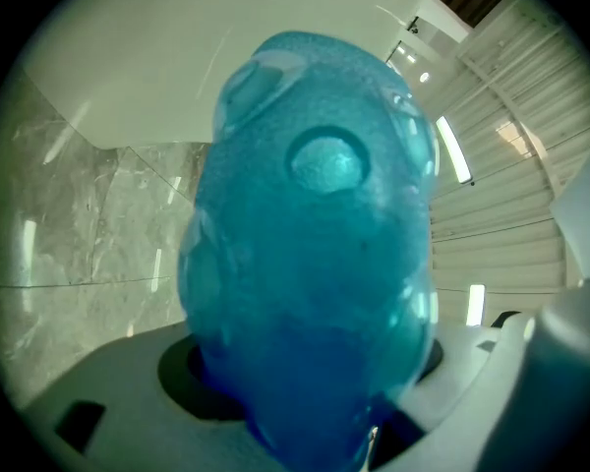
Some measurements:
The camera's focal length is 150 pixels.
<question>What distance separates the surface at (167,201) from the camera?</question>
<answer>Approx. 53.0 cm</answer>
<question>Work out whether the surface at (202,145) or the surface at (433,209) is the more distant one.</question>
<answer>The surface at (433,209)</answer>
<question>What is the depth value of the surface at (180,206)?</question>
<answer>Approx. 63.5 cm</answer>
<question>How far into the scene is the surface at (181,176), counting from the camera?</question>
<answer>Approx. 58.9 cm</answer>
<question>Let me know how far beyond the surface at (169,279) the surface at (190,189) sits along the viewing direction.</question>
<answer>Approx. 9.9 cm</answer>
